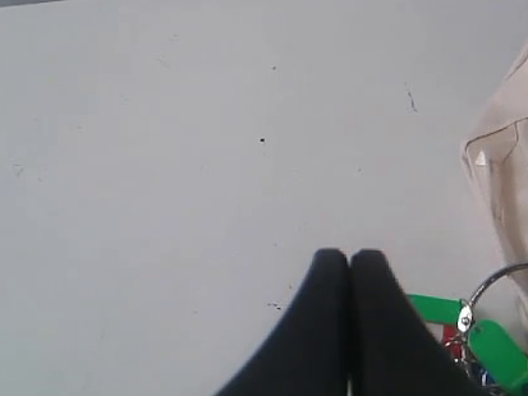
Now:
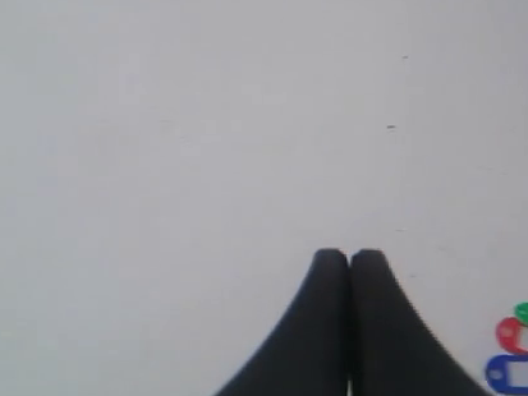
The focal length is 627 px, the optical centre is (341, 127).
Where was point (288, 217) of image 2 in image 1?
[162, 243]
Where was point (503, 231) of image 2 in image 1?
[377, 226]
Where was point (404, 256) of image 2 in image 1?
[283, 264]
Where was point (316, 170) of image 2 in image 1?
[190, 191]
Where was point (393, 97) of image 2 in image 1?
[264, 108]
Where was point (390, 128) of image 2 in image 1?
[263, 139]
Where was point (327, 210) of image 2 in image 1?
[203, 229]
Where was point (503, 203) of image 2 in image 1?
[375, 199]
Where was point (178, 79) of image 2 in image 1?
[35, 114]
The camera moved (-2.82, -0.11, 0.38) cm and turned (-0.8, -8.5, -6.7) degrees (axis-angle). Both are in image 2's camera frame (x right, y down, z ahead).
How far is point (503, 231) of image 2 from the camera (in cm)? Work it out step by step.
Match in image 1: (377, 226)
Lens distortion: small
Without the rotation = (377, 226) rotated by (0.8, 8.5, 6.7) degrees = (460, 228)
Disparity in x = 460 − 503 = -43 px
Pixels from centre = 460 − 341 = 119 px
Depth = (focal length × move right − pixels from centre × move ahead) / disparity = (627 × (-2.82) − 119 × 0.38) / (-43) = (-1768.14 − 45.22) / (-43) = -1813.36 / (-43) = 42.2 cm
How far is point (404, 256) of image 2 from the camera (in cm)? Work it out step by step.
Match in image 1: (283, 264)
Lens distortion: small
Without the rotation = (283, 264) rotated by (0.8, 8.5, 6.7) degrees = (361, 252)
Disparity in x = 361 − 404 = -43 px
Pixels from centre = 361 − 341 = 20 px
Depth = (focal length × move right − pixels from centre × move ahead) / disparity = (627 × (-2.82) − 20 × 0.38) / (-43) = (-1768.14 − 7.6) / (-43) = -1775.74 / (-43) = 41.3 cm
